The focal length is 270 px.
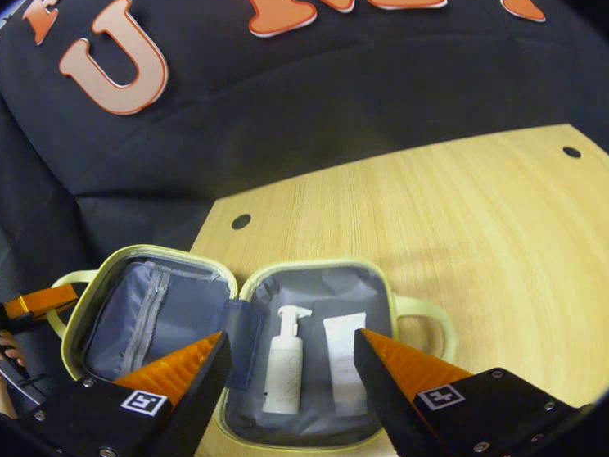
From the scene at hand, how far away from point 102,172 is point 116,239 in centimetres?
27.2

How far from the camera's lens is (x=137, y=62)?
1.084ft

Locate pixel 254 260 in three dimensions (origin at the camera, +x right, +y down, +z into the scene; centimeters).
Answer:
(-10.1, 7.2, 51.8)

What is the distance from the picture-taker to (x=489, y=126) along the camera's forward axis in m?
0.48

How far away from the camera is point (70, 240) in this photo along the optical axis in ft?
1.87

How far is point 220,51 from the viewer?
0.35 metres

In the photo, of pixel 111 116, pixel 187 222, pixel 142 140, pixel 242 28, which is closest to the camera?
pixel 242 28

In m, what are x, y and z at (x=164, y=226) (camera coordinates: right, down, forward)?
(-0.448, -0.006, 0.756)

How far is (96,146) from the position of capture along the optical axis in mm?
477

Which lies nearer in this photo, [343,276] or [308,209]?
[343,276]

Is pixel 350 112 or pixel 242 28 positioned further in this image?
pixel 350 112

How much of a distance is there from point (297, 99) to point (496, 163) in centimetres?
45.5

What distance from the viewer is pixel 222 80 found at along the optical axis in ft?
1.33

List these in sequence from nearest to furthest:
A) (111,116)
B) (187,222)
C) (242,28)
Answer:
(242,28) → (111,116) → (187,222)

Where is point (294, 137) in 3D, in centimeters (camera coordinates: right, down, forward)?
(-2.0, -22.4, 53.9)

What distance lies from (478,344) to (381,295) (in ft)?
0.53

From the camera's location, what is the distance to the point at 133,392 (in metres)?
0.06

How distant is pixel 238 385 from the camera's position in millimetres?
281

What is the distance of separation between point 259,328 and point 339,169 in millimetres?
461

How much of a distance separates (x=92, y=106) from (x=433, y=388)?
724 mm

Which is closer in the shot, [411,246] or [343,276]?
[343,276]

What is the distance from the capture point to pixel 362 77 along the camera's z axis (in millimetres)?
407

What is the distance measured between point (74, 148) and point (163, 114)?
30.6cm
